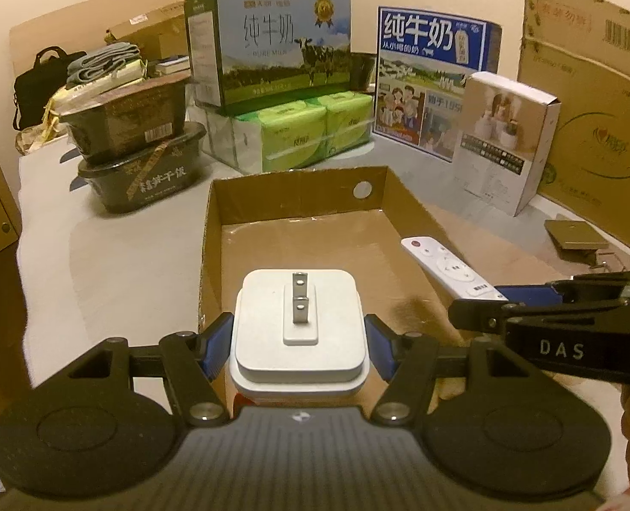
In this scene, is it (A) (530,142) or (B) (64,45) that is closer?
(A) (530,142)

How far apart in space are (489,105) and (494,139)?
52mm

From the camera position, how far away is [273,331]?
0.128 meters

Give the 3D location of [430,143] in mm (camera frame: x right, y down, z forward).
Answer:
(224, -213, 559)

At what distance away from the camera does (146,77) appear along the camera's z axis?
86.8 cm

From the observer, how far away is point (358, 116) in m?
0.534

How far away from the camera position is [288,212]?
15.24 inches

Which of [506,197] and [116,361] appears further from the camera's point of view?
[506,197]

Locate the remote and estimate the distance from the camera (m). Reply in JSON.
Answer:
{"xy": [446, 266], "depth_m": 0.207}

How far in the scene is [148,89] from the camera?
0.337 meters

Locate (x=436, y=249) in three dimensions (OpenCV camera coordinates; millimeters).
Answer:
(90, -4, 225)

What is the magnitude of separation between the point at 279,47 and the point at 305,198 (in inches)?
10.21

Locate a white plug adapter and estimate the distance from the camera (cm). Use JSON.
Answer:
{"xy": [299, 330], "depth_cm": 12.7}

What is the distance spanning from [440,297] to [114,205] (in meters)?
0.443

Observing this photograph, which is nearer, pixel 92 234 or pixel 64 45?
pixel 92 234

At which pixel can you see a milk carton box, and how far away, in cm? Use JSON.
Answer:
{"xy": [266, 40], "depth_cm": 39.6}

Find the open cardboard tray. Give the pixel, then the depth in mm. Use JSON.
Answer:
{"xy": [292, 194], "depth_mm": 373}

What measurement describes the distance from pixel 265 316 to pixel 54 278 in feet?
1.159

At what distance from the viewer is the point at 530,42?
354 millimetres

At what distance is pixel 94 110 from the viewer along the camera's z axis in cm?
29.9

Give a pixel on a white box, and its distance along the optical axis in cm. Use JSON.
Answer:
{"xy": [506, 138], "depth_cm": 37.6}

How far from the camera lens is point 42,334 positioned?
244 millimetres
